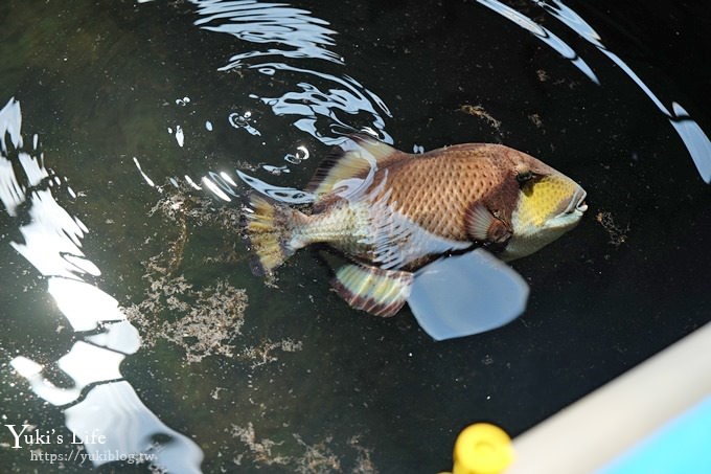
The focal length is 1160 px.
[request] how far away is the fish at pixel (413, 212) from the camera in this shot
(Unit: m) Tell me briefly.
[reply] The depth is 1.3 m.
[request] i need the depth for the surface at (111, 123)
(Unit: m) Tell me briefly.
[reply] About 1.5 m from the camera.
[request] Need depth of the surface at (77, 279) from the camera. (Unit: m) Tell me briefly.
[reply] Roughly 1.4 m from the viewpoint.
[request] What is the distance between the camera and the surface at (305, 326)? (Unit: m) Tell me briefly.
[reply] It's about 1.4 m away.
